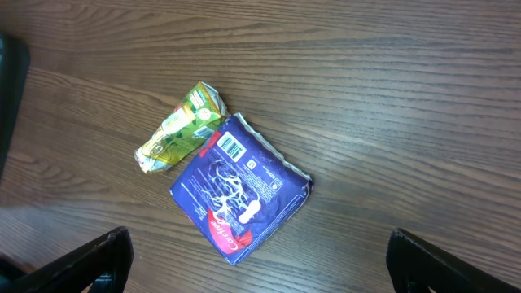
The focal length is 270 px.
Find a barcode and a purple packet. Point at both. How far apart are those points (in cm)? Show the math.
Barcode: pixel (234, 149), depth ≈ 29.0 cm
Purple packet: pixel (239, 190), depth ≈ 28.3 cm
Gap in the image plane ≈ 4.5 cm
Depth gap = 29.0 - 28.3 = 0.7 cm
Distance = √(gap in the image plane² + depth gap²) = √(4.5² + 0.7²) = 4.6 cm
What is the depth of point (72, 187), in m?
0.45
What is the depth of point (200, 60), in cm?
37.4
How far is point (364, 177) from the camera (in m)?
0.30
